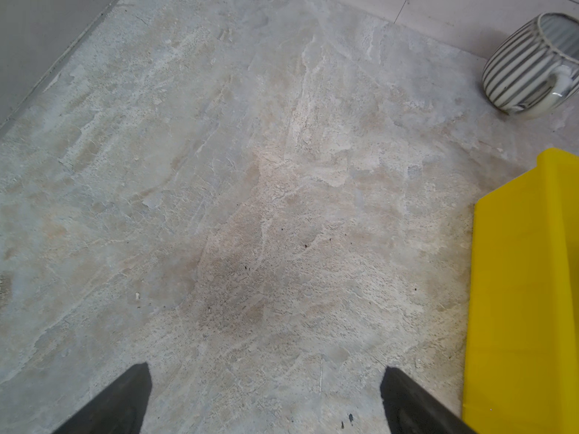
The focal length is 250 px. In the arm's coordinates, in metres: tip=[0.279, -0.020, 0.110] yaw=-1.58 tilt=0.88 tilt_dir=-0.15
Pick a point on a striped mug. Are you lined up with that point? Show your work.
Striped mug: pixel (541, 64)
Spot straight below the gripper: (251, 350)
Error right in the picture ≈ 0.294 m
Error up in the picture ≈ 0.256 m
Picture right, in the arm's axes = (cos(yaw), sin(yaw)) = (cos(-1.58), sin(-1.58)) = (-0.009, -1.000)
Picture up, in the arm's axes = (-sin(yaw), cos(yaw)) = (1.000, -0.009)
Move = error right * picture right + error up * picture up = 0.294 * (-0.009, -1.000) + 0.256 * (1.000, -0.009) = (0.253, -0.296) m
Goal = tip + move = (0.279, -0.020) + (0.253, -0.296) = (0.532, -0.316) m
Length of the move = sqrt(0.253^2 + (-0.296)^2) = 0.389 m
Lined up (within 0.02 m)? 0.389 >= 0.02, so no
